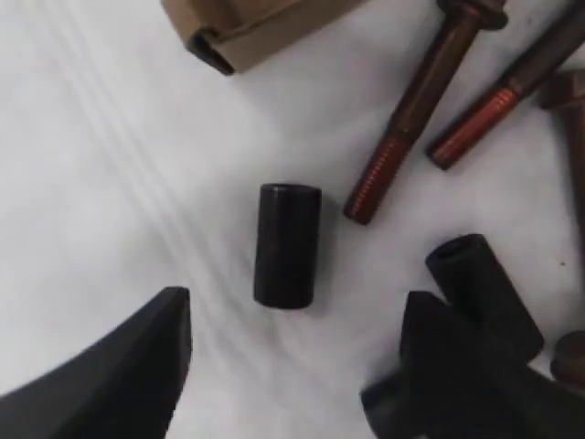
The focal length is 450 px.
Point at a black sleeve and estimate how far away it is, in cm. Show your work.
Position in the image: (287, 245)
Opposite edges: (282, 309), (291, 184)
Apparent size = sqrt((291 - 282)^2 + (309 - 184)^2) = 125 px
Actual size ≈ 3.6 cm
Distance from the camera = focal length * actual size / apparent size = 450 * 3.6 / 125 = 13.0 cm
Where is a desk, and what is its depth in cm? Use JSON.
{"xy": [110, 165], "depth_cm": 14.5}
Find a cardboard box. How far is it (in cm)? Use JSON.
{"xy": [242, 37], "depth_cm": 10.5}
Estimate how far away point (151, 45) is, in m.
0.140
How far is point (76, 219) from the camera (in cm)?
14.7
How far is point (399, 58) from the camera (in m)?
0.134
